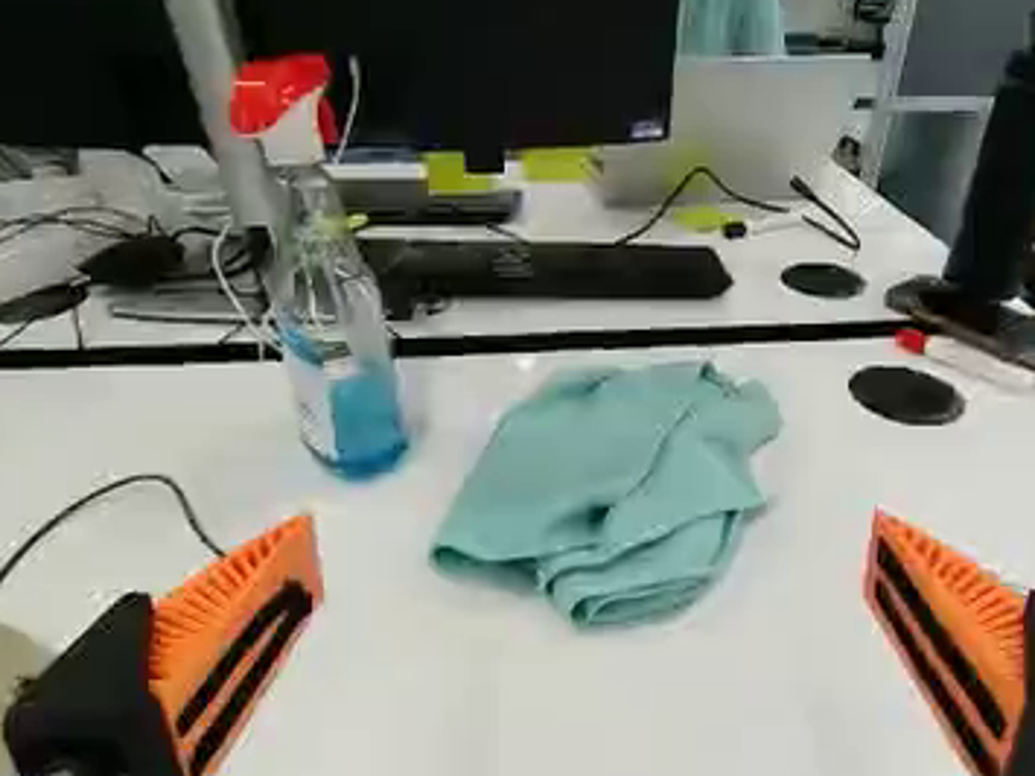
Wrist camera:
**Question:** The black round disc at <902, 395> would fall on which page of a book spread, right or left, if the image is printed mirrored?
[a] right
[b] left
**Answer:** [b] left

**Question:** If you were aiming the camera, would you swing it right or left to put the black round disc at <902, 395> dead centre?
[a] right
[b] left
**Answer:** [a] right

